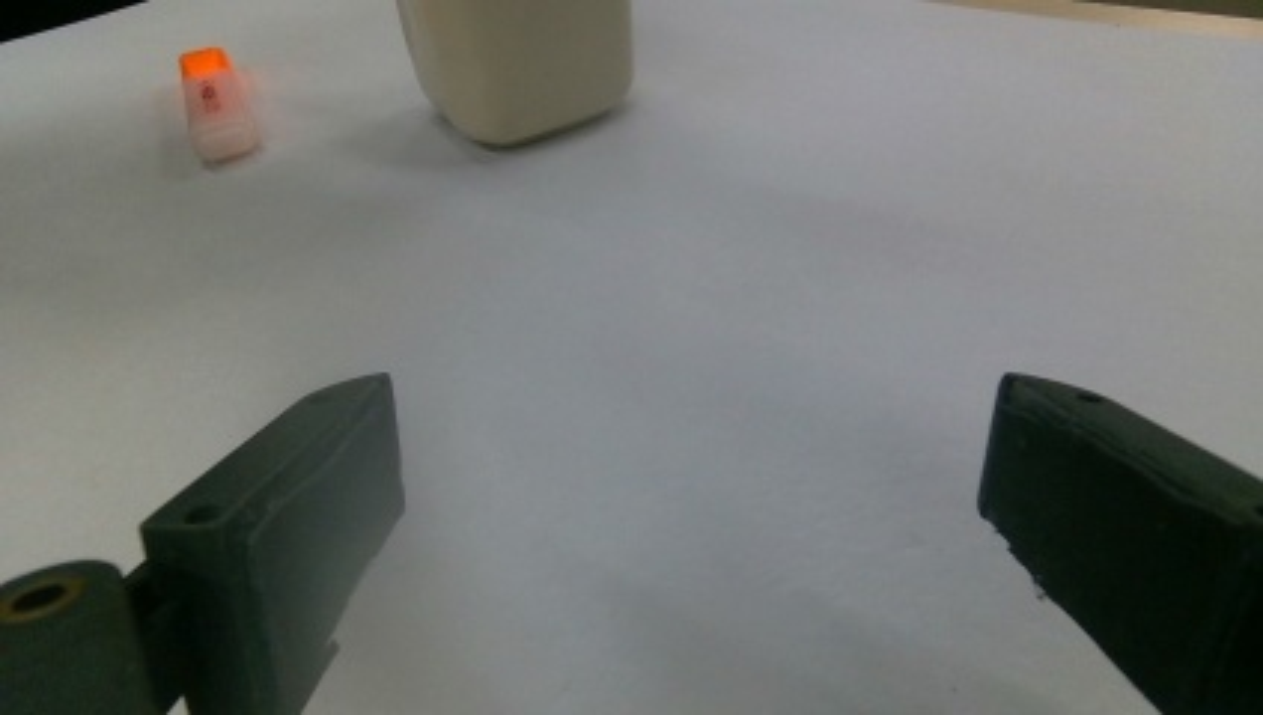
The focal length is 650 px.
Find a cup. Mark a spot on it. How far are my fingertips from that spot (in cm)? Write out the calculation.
Where the fingertips would meet: at (681, 394), depth ≈ 11.2 cm
Cup: at (516, 70), depth ≈ 24.0 cm
Forward = object depth − fingertip depth = 24.0 − 11.2 = 12.8 cm
Right of the fingertips ≈ -5.1 cm
Down from the fingertips ≈ -11.3 cm
Straight-line distance = √(forward² + right² + down²) = √(12.8² + (-5.1)² + (-11.3)²) = 17.8 cm
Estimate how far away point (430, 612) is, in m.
0.13
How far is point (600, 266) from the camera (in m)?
0.21
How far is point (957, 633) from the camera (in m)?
0.12
